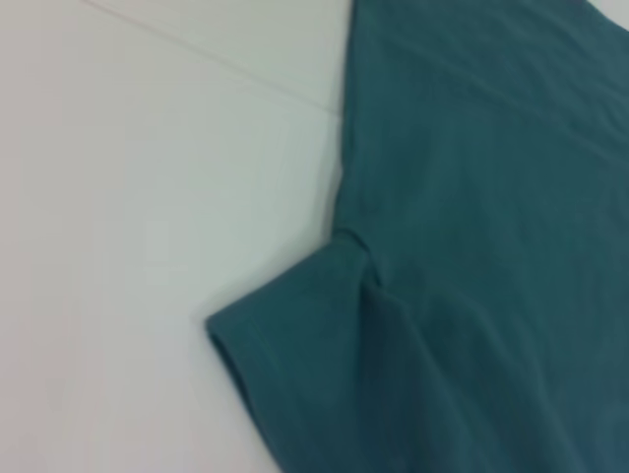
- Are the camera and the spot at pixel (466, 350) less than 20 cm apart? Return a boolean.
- False
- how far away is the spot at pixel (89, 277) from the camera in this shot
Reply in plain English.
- From where the picture was taken, the spot at pixel (89, 277) is about 20.7 cm away.
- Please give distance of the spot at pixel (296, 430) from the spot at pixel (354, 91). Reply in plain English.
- Measured in 3D, the distance from the spot at pixel (296, 430) to the spot at pixel (354, 91) is 19.8 cm.
